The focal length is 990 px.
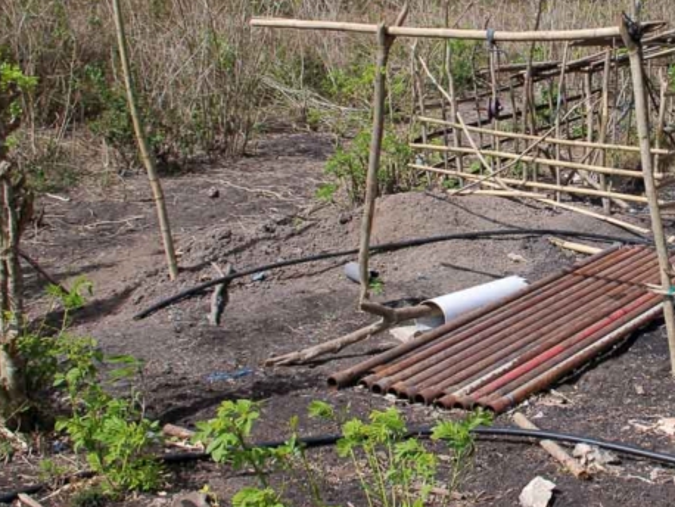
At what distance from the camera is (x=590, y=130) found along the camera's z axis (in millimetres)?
6612

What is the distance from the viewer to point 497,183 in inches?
264

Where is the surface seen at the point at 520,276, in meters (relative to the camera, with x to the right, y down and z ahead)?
(1.00, 0.12, 5.37)

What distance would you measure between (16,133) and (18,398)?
4.95 metres

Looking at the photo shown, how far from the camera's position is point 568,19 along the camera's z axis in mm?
8600

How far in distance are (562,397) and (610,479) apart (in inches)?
30.9

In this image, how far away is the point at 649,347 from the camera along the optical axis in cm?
433

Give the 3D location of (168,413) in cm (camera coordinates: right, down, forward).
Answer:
(-63, 59, 374)

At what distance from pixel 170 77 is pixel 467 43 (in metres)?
3.10

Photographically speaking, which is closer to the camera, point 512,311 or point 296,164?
point 512,311

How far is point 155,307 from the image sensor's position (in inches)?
199

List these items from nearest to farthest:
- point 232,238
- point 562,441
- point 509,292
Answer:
point 562,441 → point 509,292 → point 232,238

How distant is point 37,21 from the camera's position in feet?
26.8

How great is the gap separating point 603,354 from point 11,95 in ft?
8.59

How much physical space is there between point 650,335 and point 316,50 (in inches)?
259

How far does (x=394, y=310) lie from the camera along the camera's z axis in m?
4.47

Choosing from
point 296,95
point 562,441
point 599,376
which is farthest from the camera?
point 296,95

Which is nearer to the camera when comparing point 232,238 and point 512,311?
point 512,311

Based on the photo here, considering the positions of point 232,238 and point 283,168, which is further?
point 283,168

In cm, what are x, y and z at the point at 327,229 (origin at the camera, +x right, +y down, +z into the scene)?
(-6, -15, 609)

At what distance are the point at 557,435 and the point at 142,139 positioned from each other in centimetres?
262

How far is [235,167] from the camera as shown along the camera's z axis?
27.4ft

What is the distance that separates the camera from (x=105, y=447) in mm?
3053
